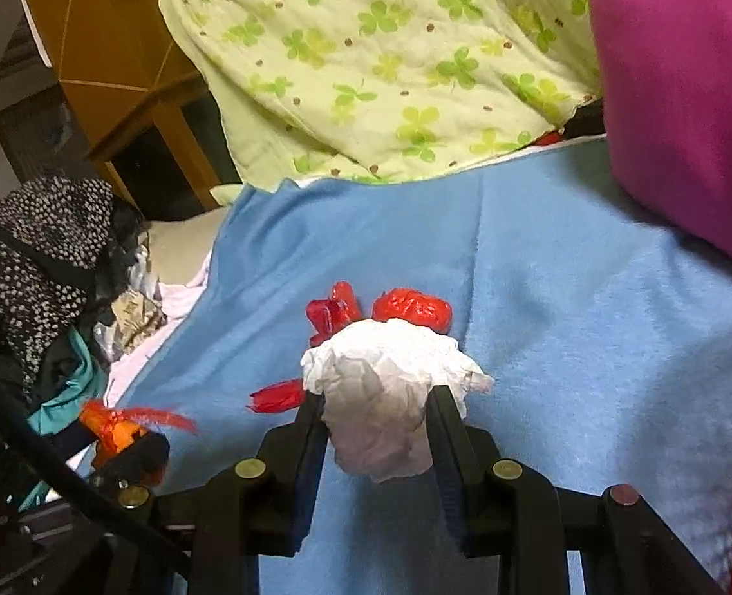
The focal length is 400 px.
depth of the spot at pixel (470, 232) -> 46.5 cm.
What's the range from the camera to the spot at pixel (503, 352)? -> 29.3 cm.
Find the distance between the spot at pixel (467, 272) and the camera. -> 40.2 cm.
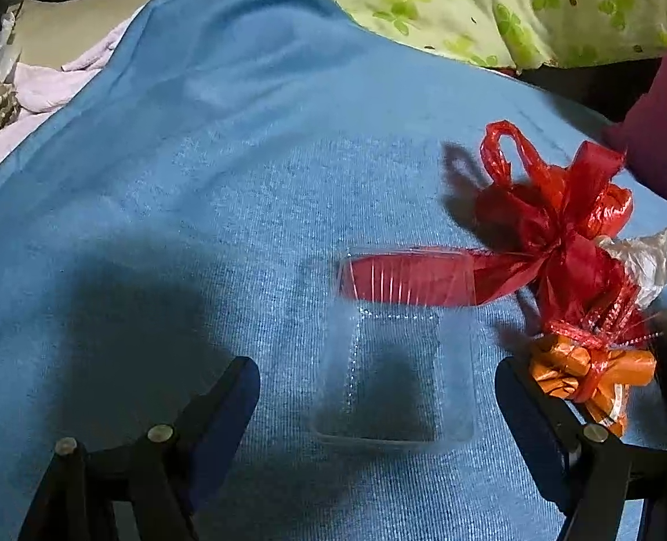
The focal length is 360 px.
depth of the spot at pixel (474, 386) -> 14.5 cm.
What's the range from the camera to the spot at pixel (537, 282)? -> 17.5 cm.
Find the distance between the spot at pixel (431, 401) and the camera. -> 14.0 cm.
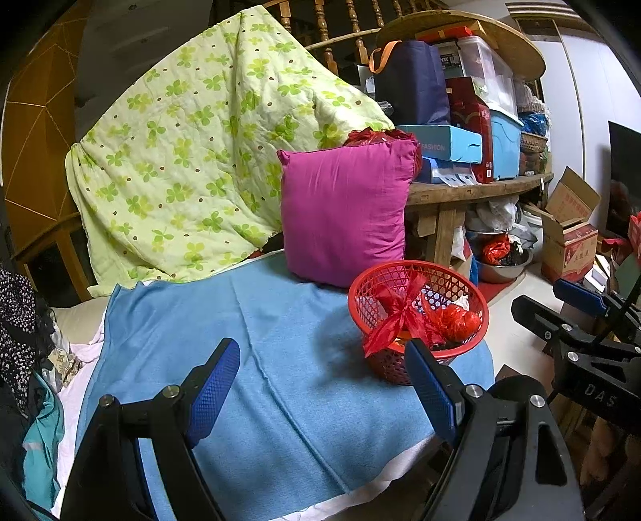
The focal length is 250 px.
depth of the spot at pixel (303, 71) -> 75.3 cm.
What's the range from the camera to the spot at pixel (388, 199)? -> 48.0 cm.
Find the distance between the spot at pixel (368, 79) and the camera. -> 92.4 cm.
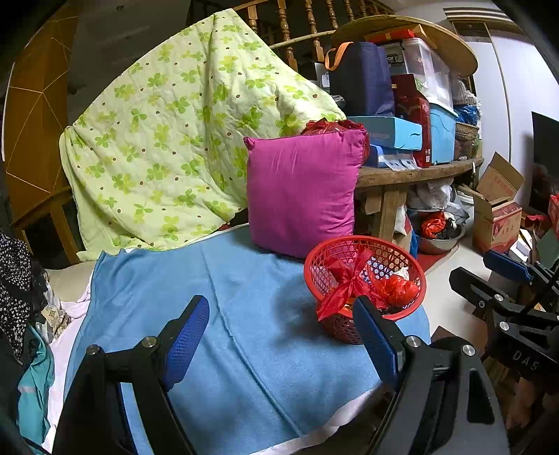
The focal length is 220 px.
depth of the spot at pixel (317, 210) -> 52.5 cm.
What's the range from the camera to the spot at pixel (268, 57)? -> 78.6 cm.
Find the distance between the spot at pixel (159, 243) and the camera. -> 90.5 cm.
